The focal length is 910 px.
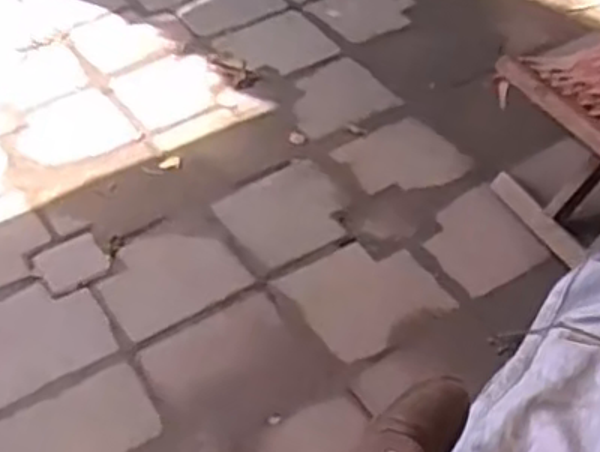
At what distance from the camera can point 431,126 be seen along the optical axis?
1503 mm

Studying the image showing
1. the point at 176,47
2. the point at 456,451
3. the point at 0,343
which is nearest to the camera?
the point at 456,451

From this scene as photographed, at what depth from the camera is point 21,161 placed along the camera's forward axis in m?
1.58

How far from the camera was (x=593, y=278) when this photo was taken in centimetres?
114.4

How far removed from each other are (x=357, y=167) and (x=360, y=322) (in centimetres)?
33.8

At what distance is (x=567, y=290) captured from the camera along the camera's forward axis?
115.5 centimetres

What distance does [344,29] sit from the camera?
5.888ft

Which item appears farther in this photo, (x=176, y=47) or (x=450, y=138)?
(x=176, y=47)

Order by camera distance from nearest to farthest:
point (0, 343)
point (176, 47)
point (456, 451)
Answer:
point (456, 451)
point (0, 343)
point (176, 47)

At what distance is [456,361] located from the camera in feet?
3.74

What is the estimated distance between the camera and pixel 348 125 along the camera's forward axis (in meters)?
1.53

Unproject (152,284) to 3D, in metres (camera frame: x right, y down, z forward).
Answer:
(-0.207, 0.084, 1.304)

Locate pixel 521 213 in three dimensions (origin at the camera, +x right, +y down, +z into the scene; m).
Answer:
(0.320, -0.017, 1.295)

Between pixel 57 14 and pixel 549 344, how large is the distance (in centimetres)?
127.4

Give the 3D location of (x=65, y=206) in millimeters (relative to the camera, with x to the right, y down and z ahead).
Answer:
(-368, -29, 1474)

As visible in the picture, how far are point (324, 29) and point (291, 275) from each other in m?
0.68

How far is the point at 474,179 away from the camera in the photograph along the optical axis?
140.2cm

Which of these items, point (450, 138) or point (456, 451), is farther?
point (450, 138)

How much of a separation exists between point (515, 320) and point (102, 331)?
0.55 m

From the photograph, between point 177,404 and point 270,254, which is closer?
point 177,404

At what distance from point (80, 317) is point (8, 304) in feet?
0.40

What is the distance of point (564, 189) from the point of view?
127.9 cm

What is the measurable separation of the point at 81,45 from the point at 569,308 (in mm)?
1125
